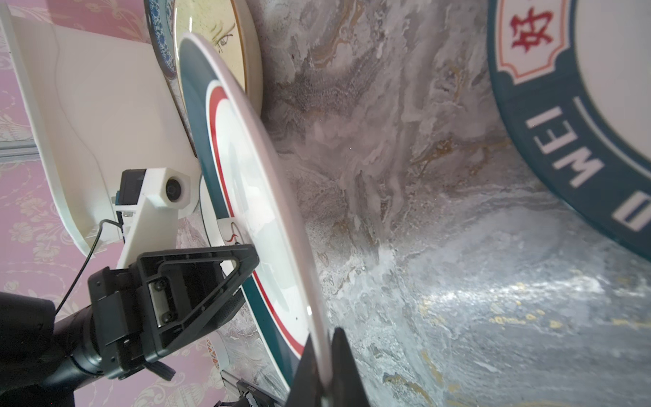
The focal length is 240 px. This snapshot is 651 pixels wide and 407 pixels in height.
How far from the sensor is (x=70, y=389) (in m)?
0.19

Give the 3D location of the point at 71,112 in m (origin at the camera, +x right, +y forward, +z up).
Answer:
(-0.368, 0.349, 0.122)

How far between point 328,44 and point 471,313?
0.611ft

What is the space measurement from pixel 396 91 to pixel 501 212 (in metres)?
0.08

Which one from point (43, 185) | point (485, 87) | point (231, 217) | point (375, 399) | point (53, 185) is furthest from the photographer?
point (43, 185)

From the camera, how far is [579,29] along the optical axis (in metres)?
0.09

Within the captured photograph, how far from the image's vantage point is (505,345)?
0.14 meters

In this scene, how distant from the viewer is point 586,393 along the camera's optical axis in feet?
0.38

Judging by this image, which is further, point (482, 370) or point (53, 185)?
point (53, 185)

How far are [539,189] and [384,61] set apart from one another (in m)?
0.10

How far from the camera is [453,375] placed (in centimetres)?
16.3

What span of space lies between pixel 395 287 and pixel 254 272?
11.7 centimetres

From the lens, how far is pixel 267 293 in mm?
195

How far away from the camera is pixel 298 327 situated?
15.8cm

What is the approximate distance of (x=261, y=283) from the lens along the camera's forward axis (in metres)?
0.20

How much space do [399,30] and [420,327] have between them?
0.580 ft

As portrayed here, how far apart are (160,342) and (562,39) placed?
0.25m

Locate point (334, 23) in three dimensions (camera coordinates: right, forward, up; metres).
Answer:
(0.006, 0.164, 0.113)

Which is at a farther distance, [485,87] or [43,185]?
[43,185]

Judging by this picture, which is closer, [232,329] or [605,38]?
[605,38]

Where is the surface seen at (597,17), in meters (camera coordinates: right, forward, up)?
(0.096, 0.087, 0.061)

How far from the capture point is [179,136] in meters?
0.43

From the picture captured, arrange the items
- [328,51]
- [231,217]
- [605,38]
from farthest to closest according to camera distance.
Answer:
[231,217], [328,51], [605,38]
